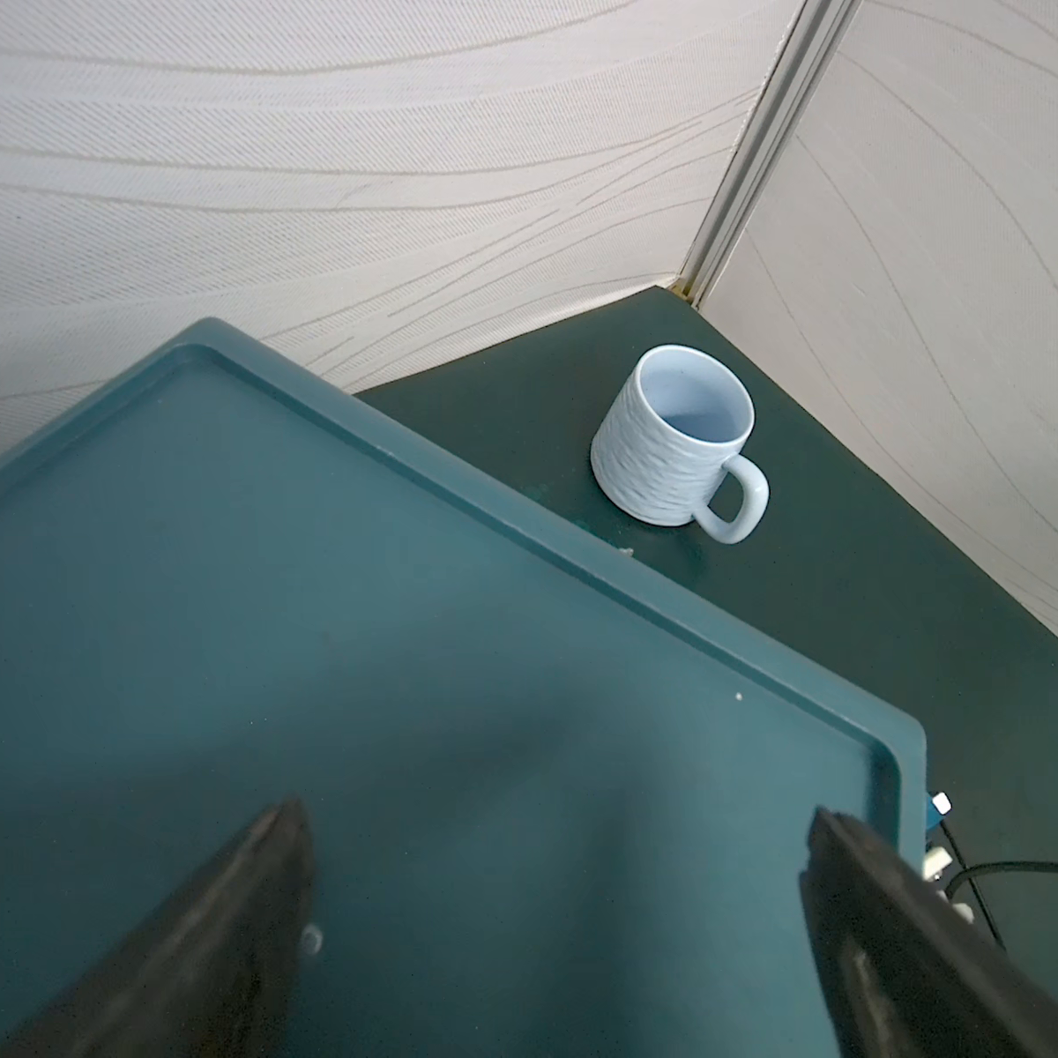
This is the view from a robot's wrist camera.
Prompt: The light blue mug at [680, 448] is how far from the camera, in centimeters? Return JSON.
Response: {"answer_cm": 38.0}

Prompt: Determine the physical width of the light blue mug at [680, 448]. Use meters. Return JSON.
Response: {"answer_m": 0.116}

